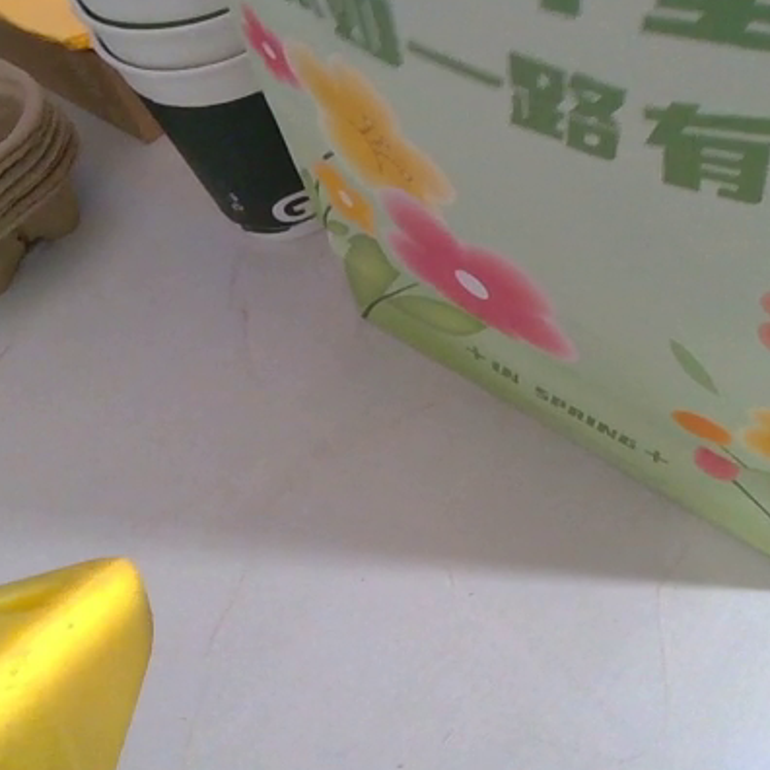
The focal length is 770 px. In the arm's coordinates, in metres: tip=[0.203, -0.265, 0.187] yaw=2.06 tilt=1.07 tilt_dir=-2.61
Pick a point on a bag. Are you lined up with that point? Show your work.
Bag: at (664, 234)
Going straight down, the gripper lands at: (528, 753)
Offset right in the image ≈ 0.036 m
Offset up in the image ≈ 0.075 m
Image right, in the arm's axes = (cos(yaw), sin(yaw)) = (cos(2.06), sin(2.06)) = (-0.470, 0.883)
Image up, in the arm's axes = (-sin(yaw), cos(yaw)) = (-0.883, -0.470)
Move = offset right × image right + offset up × image up = 0.036 × (-0.470, 0.883) + 0.075 × (-0.883, -0.470) = (-0.083, -0.003) m
Target = tip + move = (0.203, -0.265) + (-0.083, -0.003) = (0.120, -0.268) m
Distance to move = √((-0.083)² + (-0.003)²) = 0.083 m
Lined up (within 0.02 m)? 0.083 ≥ 0.02, so no
